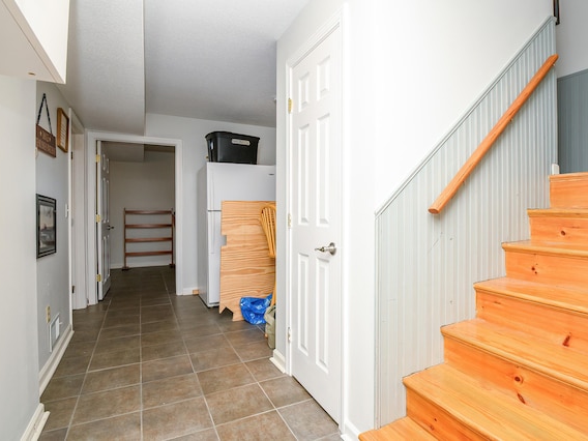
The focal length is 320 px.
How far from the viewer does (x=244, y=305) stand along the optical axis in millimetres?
3548

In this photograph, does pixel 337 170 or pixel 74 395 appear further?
pixel 74 395

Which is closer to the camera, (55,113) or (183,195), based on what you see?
(55,113)

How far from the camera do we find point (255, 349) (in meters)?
2.78

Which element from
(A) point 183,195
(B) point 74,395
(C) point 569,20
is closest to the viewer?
(B) point 74,395

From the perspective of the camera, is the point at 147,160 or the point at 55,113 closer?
the point at 55,113

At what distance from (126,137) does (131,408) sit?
358 centimetres

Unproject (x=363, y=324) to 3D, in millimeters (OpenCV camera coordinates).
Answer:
(339, 502, 1547)

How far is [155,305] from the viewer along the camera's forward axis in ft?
13.7

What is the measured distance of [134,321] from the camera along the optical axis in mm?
3570

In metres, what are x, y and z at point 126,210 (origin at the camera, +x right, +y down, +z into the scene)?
(-3.62, -0.21, 7.19)

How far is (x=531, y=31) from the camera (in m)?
1.95

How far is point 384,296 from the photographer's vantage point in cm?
146

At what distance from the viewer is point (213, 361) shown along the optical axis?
2.57 metres

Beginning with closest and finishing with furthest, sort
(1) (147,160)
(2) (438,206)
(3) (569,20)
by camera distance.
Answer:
(2) (438,206) → (3) (569,20) → (1) (147,160)

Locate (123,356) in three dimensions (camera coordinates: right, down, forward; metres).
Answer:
(-1.38, 1.11, 2.70)

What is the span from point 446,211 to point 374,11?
99 cm

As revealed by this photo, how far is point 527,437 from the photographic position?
107 centimetres

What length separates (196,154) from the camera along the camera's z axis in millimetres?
4709

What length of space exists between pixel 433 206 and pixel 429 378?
0.79 m

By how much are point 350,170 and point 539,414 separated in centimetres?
126

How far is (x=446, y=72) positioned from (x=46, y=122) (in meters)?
2.95

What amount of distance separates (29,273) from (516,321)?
2495 mm
